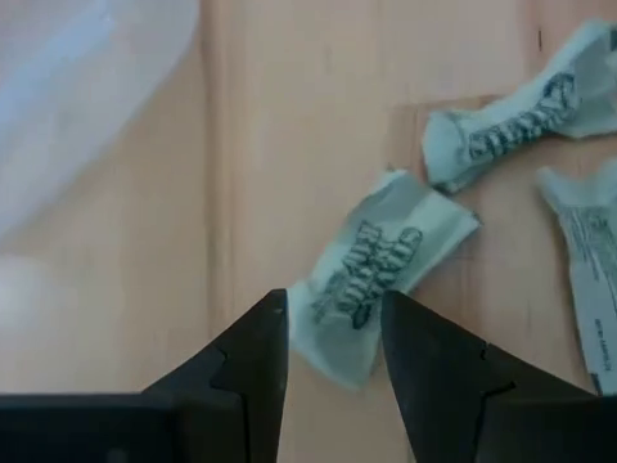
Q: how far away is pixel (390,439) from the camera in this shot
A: Roughly 4.4 inches from the viewpoint.
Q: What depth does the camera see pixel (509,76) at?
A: About 4.9 inches.
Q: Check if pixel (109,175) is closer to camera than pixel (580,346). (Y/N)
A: N
